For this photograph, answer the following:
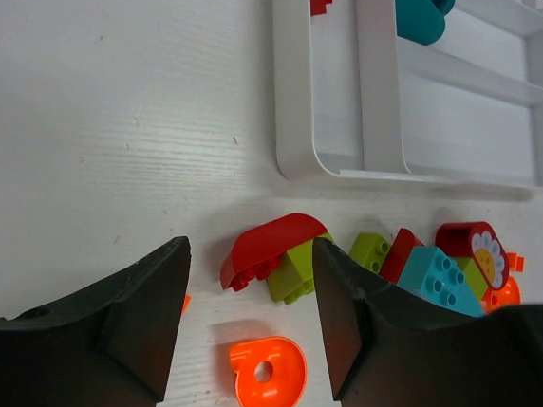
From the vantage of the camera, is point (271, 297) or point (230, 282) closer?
point (230, 282)

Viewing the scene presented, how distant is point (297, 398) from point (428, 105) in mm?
258

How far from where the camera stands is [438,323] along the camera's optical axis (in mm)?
64

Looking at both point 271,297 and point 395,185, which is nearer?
point 271,297

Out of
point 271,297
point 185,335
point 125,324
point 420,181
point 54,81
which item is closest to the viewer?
point 125,324

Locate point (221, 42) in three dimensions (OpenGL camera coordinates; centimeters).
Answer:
(-3.2, 10.3, -23.5)

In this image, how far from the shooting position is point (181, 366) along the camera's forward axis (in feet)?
0.68

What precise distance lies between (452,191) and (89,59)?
0.30 m

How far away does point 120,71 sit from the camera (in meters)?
0.20

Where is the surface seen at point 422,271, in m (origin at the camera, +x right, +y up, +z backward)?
(0.094, -0.042, -0.230)

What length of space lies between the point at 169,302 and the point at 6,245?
107 mm

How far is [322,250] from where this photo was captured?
5.12 inches

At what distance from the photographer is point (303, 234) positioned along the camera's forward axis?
212 millimetres

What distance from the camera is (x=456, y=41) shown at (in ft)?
1.16

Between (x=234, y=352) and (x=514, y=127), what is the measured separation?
372mm

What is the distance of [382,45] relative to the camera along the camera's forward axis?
10.41 inches

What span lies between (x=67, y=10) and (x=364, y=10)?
20.3 centimetres

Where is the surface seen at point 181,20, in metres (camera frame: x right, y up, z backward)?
(-0.054, 0.111, -0.223)

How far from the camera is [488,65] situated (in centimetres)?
37.8

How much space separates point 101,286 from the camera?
92mm

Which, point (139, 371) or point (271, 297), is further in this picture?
point (271, 297)

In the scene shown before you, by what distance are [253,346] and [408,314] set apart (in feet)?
0.51

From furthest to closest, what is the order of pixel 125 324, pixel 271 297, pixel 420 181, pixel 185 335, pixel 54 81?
pixel 420 181
pixel 271 297
pixel 185 335
pixel 54 81
pixel 125 324
